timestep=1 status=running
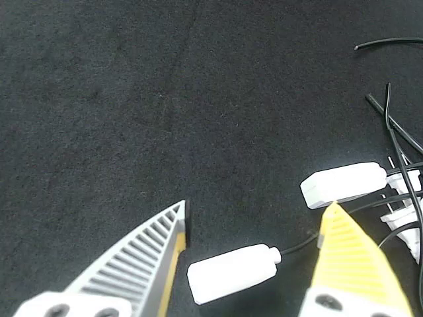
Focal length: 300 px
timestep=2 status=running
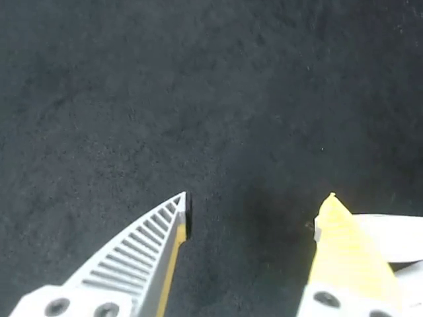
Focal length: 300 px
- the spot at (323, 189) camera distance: 16.8 cm
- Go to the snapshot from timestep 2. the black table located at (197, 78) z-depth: 17.8 cm
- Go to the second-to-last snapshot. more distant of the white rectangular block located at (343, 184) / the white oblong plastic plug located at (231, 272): the white rectangular block
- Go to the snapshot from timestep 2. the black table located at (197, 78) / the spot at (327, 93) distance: 7.5 cm
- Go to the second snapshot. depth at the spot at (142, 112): 17.9 cm
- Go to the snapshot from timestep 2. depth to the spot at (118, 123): 17.9 cm
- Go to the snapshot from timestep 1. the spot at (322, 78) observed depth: 26.1 cm
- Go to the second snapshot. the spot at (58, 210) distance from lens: 17.5 cm
